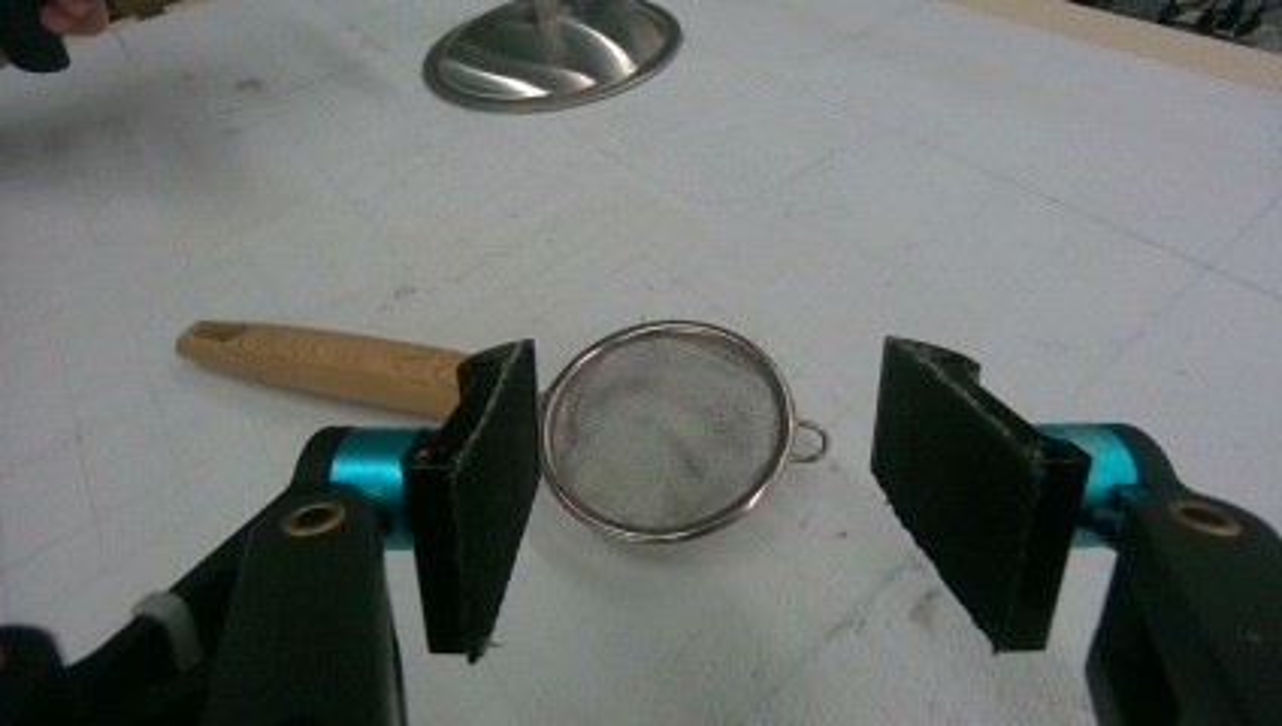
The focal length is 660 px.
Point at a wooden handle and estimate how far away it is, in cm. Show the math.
Pixel: (349, 367)
Endpoints: (314, 390), (325, 331)
Size in the image = √((325 - 314)² + (390 - 331)²) = 60 px
True size ≈ 1.9 cm
Depth = focal length · true size / size in the image = 660 · 1.9 / 60 = 20.9 cm
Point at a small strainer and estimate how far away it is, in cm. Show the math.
Pixel: (669, 412)
Endpoints: (567, 504), (767, 357)
Size in the image = √((767 - 567)² + (504 - 357)²) = 248 px
True size ≈ 6.8 cm
Depth = focal length · true size / size in the image = 660 · 6.8 / 248 = 18.1 cm
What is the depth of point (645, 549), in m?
0.168
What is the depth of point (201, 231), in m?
0.287
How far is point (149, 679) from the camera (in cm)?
6.1
